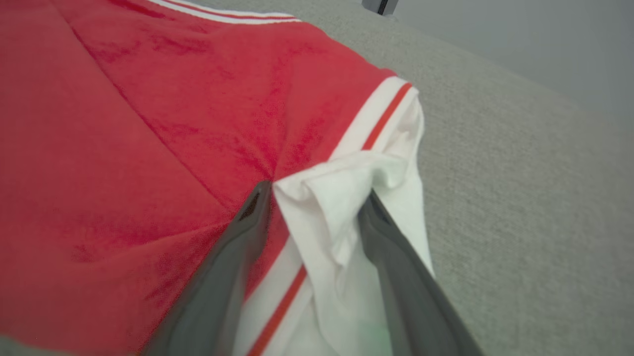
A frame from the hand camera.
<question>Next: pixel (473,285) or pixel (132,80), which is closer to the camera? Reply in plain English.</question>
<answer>Of pixel (473,285) and pixel (132,80), nearest the camera position is pixel (473,285).</answer>
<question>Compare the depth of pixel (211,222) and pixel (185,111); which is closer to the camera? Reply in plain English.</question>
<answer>When pixel (211,222) and pixel (185,111) are compared by distance to the camera, the closer is pixel (211,222).</answer>
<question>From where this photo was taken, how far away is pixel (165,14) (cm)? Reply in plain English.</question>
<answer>From the viewpoint of this photo, pixel (165,14) is 13.8 cm away.</answer>
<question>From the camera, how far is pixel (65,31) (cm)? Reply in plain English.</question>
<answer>From where the picture was taken, pixel (65,31) is about 11.1 cm away.</answer>
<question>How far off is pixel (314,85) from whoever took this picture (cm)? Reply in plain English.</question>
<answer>From where the picture was taken, pixel (314,85) is about 12.5 cm away.</answer>
